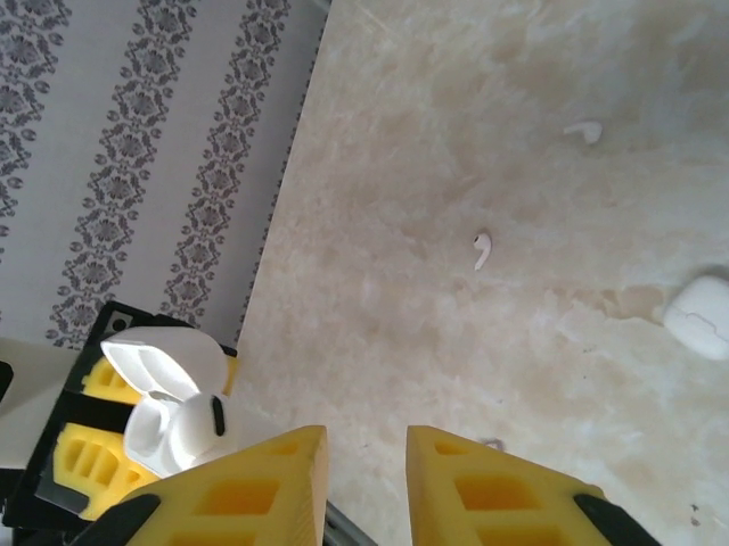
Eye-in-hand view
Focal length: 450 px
Input: How far does pixel column 365, row 104 lie from the point of view of this shot? [centimetres] Round it.
Output: roughly 58 cm
Input: Could you estimate how much farther pixel column 155, row 51 is from the camera than pixel column 608, row 436? [centimetres] Round it.
Output: roughly 30 cm
Input: Now determine: pixel column 128, row 18 or pixel column 635, row 223, which is farther from the camera?
Output: pixel column 128, row 18
Input: Can you see whether pixel column 158, row 80 or pixel column 654, row 237 is farther from the camera?
Output: pixel column 158, row 80
